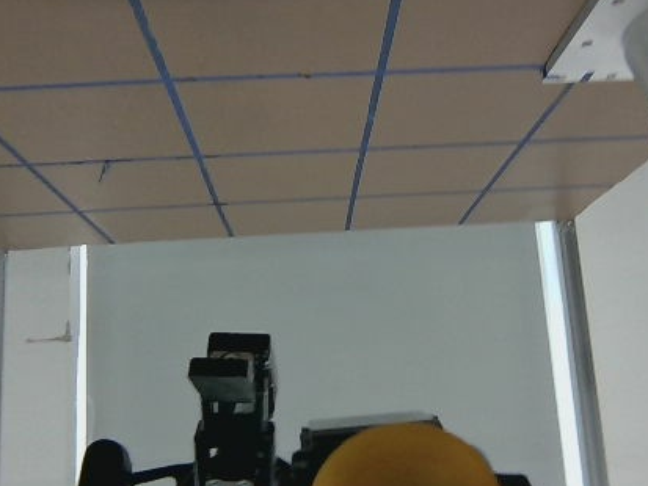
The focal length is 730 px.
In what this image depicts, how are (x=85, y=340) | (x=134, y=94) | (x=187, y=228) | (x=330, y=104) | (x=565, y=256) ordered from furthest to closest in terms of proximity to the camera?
(x=85, y=340) → (x=565, y=256) → (x=187, y=228) → (x=330, y=104) → (x=134, y=94)

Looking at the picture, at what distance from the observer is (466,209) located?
142.3 centimetres

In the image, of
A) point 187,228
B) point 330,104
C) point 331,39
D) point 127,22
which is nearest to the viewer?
point 127,22

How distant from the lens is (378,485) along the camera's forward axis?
14.1 cm

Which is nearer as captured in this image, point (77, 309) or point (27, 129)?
point (27, 129)

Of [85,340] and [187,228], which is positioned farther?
[85,340]

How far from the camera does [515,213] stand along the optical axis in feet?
4.881

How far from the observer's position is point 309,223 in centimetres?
144.9

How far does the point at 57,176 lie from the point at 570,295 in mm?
1014

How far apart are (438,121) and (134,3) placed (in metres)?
0.452

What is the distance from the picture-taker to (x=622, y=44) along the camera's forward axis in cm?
78.0

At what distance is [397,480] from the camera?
0.141m

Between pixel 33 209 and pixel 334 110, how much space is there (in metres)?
0.603

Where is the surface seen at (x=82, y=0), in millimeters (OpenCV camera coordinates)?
(-215, -216, 660)

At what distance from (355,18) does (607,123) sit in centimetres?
48.5

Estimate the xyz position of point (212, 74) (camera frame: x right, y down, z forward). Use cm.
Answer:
(-12.2, -18.5, 80.9)

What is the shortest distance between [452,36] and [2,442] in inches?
44.75

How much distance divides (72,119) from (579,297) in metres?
1.059

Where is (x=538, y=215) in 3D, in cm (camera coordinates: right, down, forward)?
(44.5, -5.7, 150.0)

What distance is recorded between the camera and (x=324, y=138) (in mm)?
1017

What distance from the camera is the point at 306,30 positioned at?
0.731m

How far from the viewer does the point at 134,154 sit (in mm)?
1030
